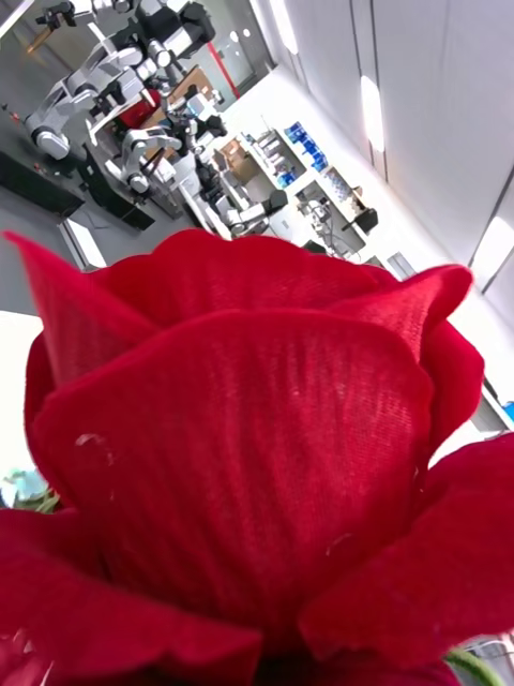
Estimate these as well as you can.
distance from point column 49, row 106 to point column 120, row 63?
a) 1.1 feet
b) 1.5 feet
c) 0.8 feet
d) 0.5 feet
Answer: b
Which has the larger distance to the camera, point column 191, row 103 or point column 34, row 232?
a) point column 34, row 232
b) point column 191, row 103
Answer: b
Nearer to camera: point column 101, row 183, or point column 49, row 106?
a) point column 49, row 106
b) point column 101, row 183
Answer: a
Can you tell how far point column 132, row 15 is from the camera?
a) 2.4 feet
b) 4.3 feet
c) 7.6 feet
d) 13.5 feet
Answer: c
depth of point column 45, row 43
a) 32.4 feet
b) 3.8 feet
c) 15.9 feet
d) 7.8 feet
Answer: c
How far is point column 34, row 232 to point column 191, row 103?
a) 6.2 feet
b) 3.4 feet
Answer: a
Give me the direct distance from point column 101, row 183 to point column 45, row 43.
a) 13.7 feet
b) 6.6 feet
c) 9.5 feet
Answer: c
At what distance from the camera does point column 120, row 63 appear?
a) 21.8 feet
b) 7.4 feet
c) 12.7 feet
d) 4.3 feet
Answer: b
